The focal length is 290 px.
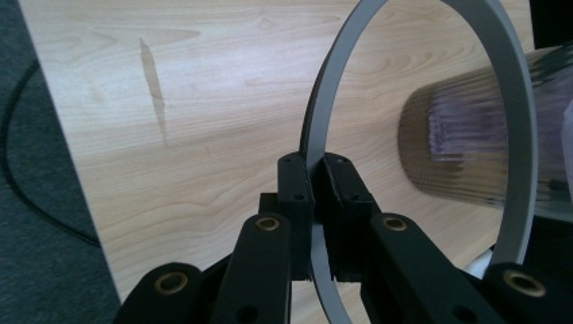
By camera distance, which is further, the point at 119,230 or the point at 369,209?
the point at 119,230

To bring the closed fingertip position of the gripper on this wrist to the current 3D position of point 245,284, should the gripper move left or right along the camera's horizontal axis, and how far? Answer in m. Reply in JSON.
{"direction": "left", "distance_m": 0.018}

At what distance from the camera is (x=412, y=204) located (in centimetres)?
42.4

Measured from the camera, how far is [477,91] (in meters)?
0.331

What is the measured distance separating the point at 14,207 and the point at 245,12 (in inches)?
33.64

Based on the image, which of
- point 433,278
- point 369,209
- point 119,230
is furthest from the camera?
point 119,230

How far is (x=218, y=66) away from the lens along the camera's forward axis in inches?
11.32

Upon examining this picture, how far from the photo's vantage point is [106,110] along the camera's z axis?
0.798ft

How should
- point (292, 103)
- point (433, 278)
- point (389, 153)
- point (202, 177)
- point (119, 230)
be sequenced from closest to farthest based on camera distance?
1. point (433, 278)
2. point (119, 230)
3. point (202, 177)
4. point (292, 103)
5. point (389, 153)

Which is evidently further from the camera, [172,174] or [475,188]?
[475,188]

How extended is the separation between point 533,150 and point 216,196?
24.9 cm

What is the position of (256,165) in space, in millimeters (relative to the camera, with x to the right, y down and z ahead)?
(-30, 4, 308)

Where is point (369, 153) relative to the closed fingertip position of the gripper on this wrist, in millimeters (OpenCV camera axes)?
(100, -17, 270)

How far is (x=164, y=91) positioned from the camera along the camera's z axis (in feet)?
0.867

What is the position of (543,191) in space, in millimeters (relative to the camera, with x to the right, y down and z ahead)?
(254, 29, 284)

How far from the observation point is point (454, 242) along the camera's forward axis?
0.473 metres

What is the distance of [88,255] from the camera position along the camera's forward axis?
0.836 meters

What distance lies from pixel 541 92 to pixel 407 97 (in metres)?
0.159

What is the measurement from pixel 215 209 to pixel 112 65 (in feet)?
0.512

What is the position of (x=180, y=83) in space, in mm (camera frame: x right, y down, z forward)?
(-97, -73, 271)

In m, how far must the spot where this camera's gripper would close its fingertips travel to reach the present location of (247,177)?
0.198

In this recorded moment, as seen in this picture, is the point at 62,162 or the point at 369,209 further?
the point at 62,162

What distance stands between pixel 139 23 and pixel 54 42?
0.216ft

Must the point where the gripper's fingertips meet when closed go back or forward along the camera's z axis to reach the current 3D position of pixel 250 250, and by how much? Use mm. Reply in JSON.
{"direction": "back", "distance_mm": 49}

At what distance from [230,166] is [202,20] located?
0.143 m

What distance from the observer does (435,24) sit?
0.444 m

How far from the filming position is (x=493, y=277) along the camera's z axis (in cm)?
5.8
